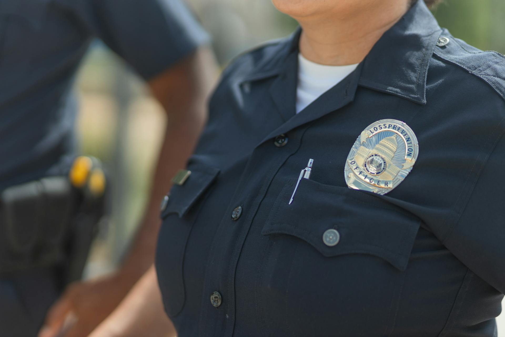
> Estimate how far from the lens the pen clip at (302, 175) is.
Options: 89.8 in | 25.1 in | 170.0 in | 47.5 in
25.1 in
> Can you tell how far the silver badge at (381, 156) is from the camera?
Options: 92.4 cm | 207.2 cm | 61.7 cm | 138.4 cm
61.7 cm
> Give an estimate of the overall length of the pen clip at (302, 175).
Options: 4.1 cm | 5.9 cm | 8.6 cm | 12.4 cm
4.1 cm
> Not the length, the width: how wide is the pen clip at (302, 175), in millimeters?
7 mm.
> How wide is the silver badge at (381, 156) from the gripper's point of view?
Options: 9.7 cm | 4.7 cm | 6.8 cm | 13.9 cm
4.7 cm
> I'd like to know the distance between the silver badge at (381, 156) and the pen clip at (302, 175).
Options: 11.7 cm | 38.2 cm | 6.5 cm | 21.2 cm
6.5 cm
